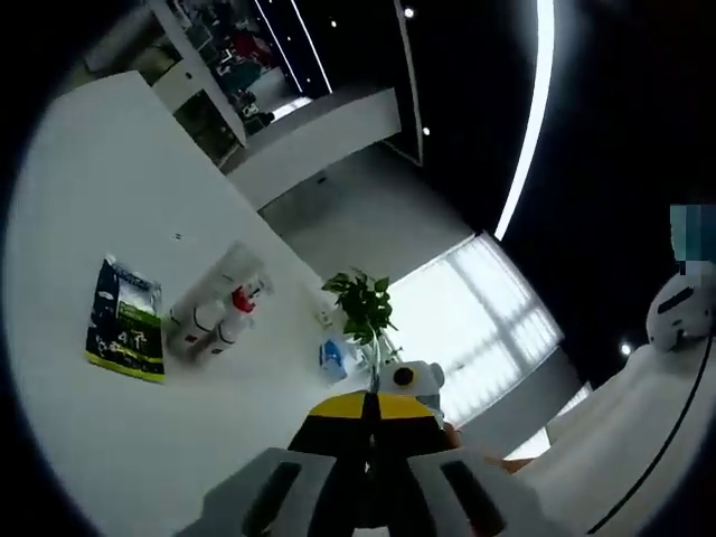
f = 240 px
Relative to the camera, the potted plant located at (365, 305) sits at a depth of 105.1 cm.
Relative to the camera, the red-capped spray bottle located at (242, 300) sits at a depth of 28.2 cm.
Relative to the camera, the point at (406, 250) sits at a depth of 278.4 cm.
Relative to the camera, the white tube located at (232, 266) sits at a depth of 24.2 cm.
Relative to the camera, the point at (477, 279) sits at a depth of 254.5 cm.
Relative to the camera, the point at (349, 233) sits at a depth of 299.1 cm.
